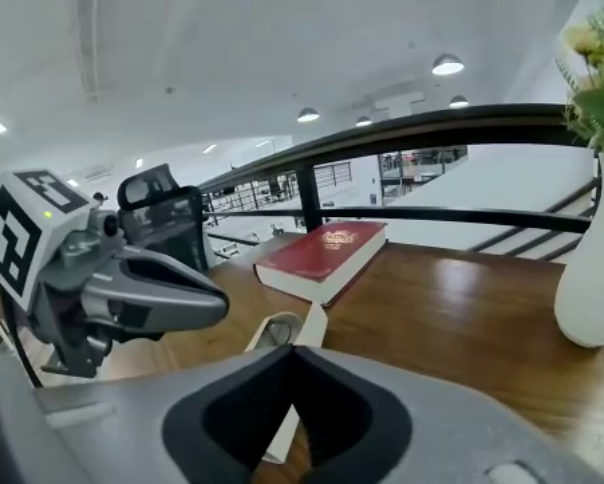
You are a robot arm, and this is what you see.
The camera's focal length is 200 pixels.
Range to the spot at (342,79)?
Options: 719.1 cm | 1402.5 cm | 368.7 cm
368.7 cm

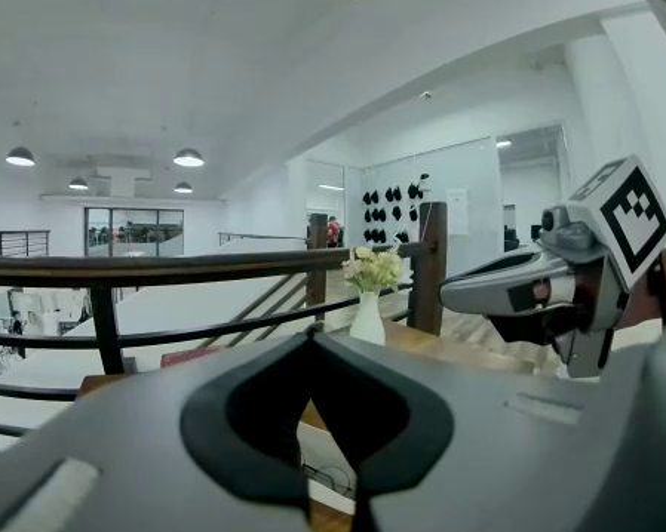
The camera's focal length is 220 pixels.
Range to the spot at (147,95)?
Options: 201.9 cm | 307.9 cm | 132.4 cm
201.9 cm

